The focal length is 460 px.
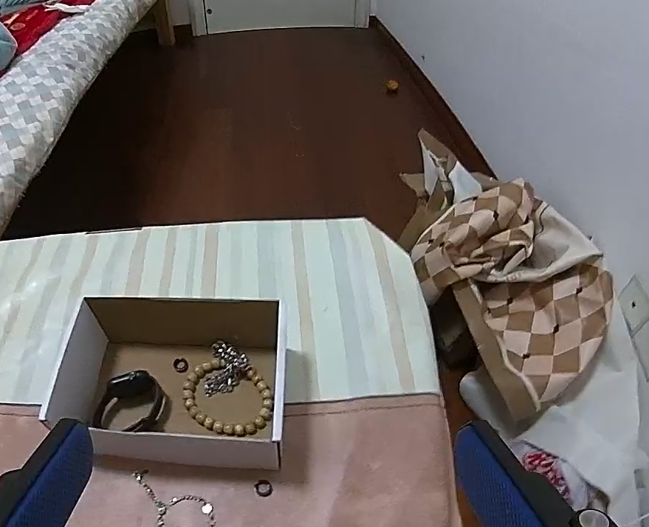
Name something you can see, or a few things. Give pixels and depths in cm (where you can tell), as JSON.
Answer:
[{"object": "small dark ring", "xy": [181, 364]}, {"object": "open cardboard box", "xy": [69, 362], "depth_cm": 32.2}, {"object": "black band", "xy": [131, 390]}, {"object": "striped cover", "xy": [201, 258], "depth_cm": 48.2}, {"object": "silver bracelet", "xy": [183, 520]}, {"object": "wooden bead bracelet", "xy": [231, 396]}]

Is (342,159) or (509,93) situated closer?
(509,93)

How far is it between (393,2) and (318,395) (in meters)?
2.03

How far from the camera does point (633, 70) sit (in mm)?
625

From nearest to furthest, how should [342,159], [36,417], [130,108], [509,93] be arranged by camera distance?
[36,417] < [509,93] < [342,159] < [130,108]

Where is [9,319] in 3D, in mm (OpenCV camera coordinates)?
(-342, 57, 410)

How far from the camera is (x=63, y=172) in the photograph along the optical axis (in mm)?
1319

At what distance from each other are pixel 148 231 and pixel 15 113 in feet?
1.62

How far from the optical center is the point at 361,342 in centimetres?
42.1

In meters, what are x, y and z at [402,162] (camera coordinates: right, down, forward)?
(0.251, -0.322, 1.410)

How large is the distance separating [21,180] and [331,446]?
0.66 metres

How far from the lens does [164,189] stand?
4.174 ft

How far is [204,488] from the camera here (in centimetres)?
31.9

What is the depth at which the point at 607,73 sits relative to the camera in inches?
27.47

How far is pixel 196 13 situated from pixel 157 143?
111.4 centimetres

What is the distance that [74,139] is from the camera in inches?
57.37

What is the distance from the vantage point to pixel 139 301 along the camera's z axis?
0.36 metres

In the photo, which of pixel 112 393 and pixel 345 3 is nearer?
pixel 112 393
